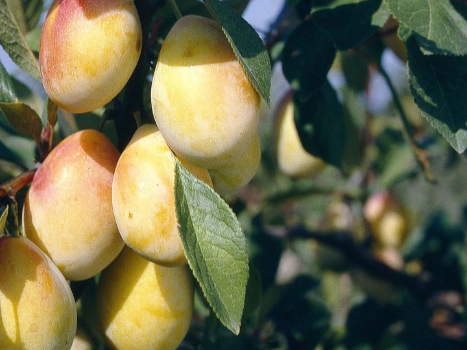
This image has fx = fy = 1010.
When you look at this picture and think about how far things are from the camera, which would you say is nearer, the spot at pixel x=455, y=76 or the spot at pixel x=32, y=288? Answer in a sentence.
That would be the spot at pixel x=32, y=288.

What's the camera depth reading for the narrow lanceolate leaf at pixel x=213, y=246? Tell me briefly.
31.2 cm.

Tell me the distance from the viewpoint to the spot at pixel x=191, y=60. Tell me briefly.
Approximately 31.8 cm.

